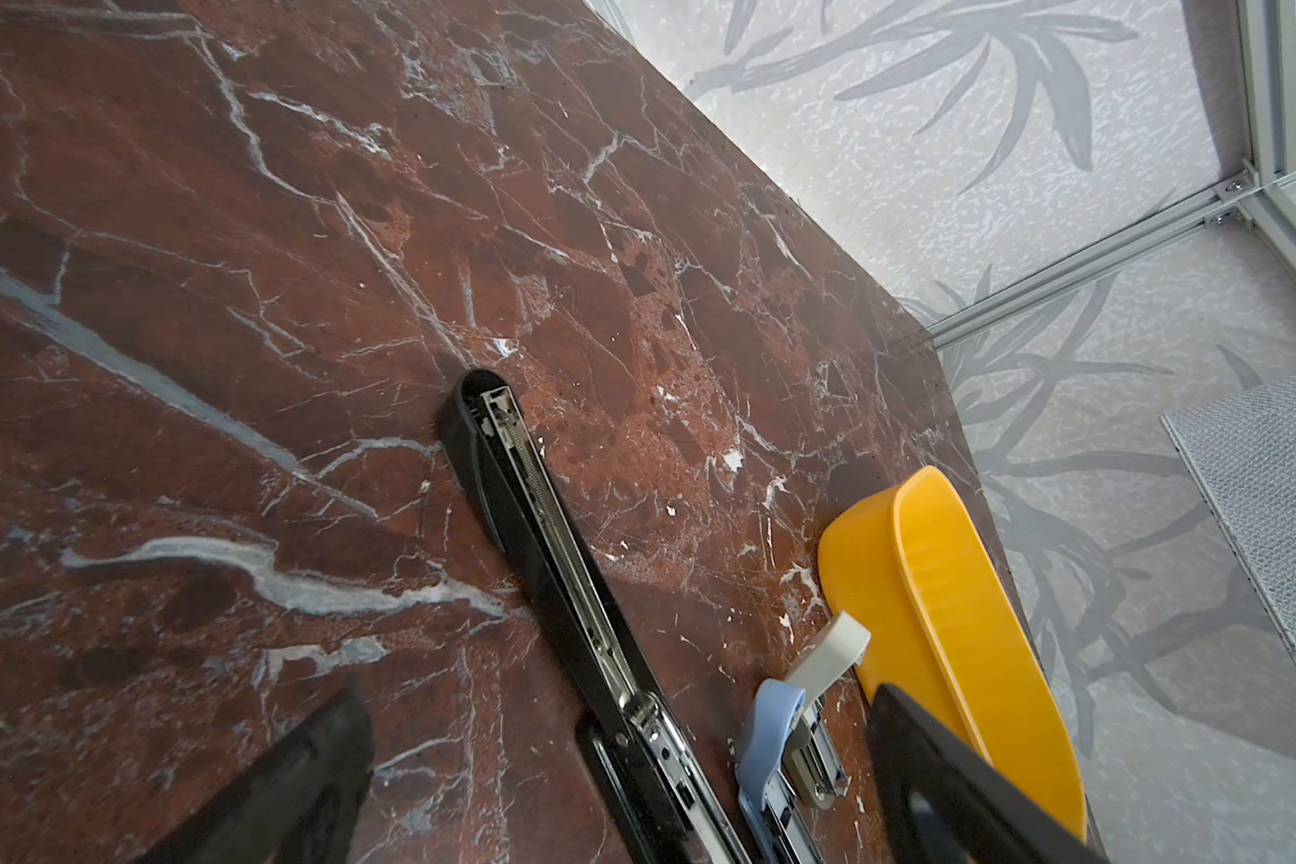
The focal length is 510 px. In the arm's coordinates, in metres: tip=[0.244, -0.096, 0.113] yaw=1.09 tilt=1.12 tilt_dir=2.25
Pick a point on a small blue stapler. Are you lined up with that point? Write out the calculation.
Small blue stapler: at (772, 727)
Spot straight below the gripper: (402, 722)
Offset right in the image ≈ 0.137 m
Offset up in the image ≈ -0.003 m
Image right, in the arm's axes = (cos(yaw), sin(yaw)) = (cos(1.09), sin(1.09)) = (0.462, 0.887)
Image up, in the arm's axes = (-sin(yaw), cos(yaw)) = (-0.887, 0.462)
Move = offset right × image right + offset up × image up = 0.137 × (0.462, 0.887) + (-0.003) × (-0.887, 0.462) = (0.066, 0.120) m
Goal = tip + move = (0.244, -0.096) + (0.066, 0.120) = (0.310, 0.024) m
Distance to move = √(0.066² + 0.120²) = 0.137 m
Lined up (within 0.02 m)? 0.137 ≥ 0.02, so no
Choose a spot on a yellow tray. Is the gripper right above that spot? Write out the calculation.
Yellow tray: at (992, 641)
Spot straight below the gripper: (402, 722)
Offset right in the image ≈ 0.443 m
Offset up in the image ≈ 0.051 m
Image right, in the arm's axes = (cos(yaw), sin(yaw)) = (cos(1.09), sin(1.09)) = (0.462, 0.887)
Image up, in the arm's axes = (-sin(yaw), cos(yaw)) = (-0.887, 0.462)
Move = offset right × image right + offset up × image up = 0.443 × (0.462, 0.887) + 0.051 × (-0.887, 0.462) = (0.159, 0.417) m
Goal = tip + move = (0.244, -0.096) + (0.159, 0.417) = (0.403, 0.321) m
Distance to move = √(0.159² + 0.417²) = 0.446 m
Lined up (within 0.02 m)? 0.446 ≥ 0.02, so no
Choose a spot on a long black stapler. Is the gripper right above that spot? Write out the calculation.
Long black stapler: at (562, 555)
Spot straight below the gripper: (402, 722)
Offset right in the image ≈ 0.044 m
Offset up in the image ≈ 0.054 m
Image right, in the arm's axes = (cos(yaw), sin(yaw)) = (cos(1.09), sin(1.09)) = (0.462, 0.887)
Image up, in the arm's axes = (-sin(yaw), cos(yaw)) = (-0.887, 0.462)
Move = offset right × image right + offset up × image up = 0.044 × (0.462, 0.887) + 0.054 × (-0.887, 0.462) = (-0.028, 0.064) m
Goal = tip + move = (0.244, -0.096) + (-0.028, 0.064) = (0.216, -0.032) m
Distance to move = √((-0.028)² + 0.064²) = 0.070 m
Lined up (within 0.02 m)? 0.070 ≥ 0.02, so no
